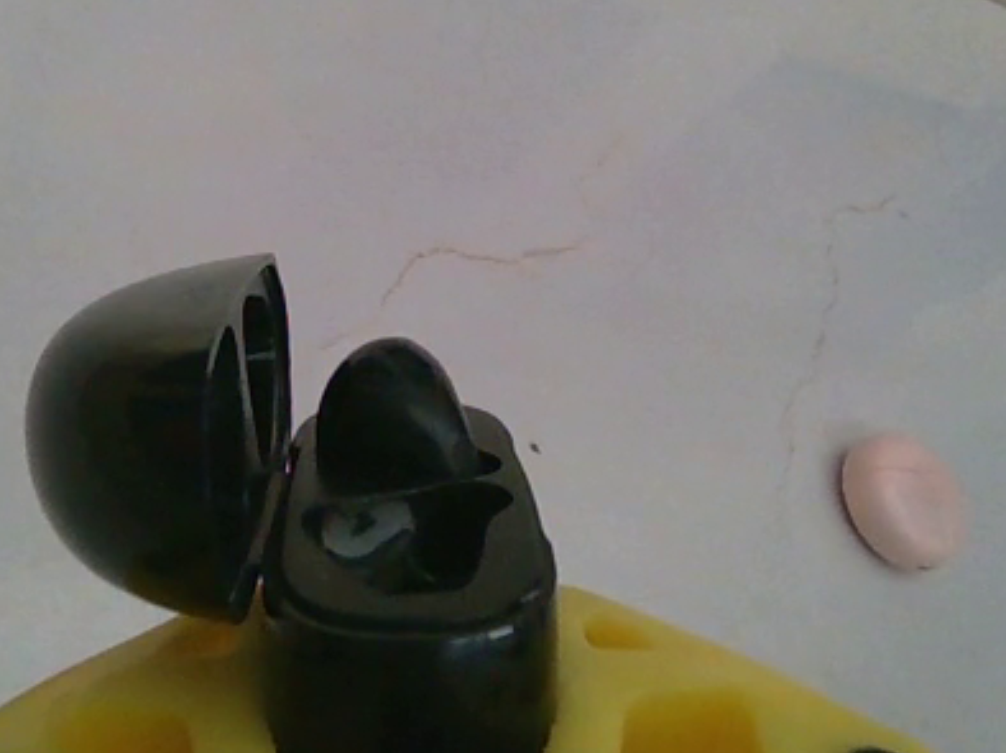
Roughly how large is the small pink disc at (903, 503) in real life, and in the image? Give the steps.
Actual size ≈ 4.6 cm
Opposite edges: (903, 437), (903, 567)
Apparent size = 567 − 437 = 130 px
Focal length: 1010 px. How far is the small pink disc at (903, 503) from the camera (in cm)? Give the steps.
Depth = focal length × actual size ÷ apparent size = 1010 × 4.6 ÷ 130 = 35.7 cm
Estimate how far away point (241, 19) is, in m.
0.335
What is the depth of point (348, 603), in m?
0.062
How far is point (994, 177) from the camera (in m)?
0.567
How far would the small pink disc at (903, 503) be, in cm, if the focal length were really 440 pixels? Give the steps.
Depth = focal length × actual size ÷ apparent size = 440 × 4.6 ÷ 130 = 15.6 cm
